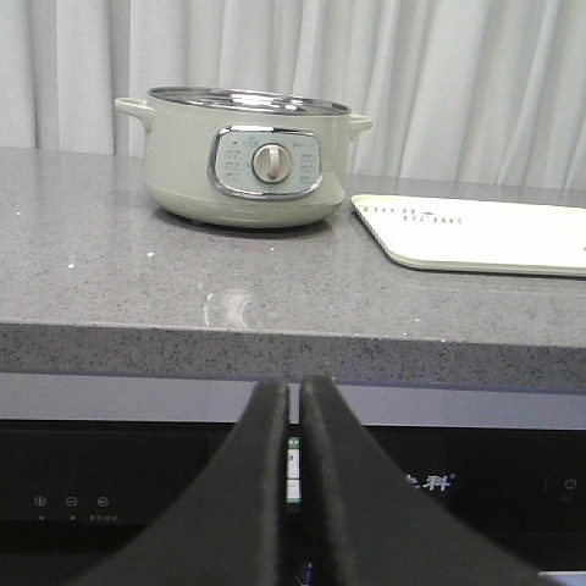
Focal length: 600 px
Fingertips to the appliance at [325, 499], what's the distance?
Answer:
3.9 cm
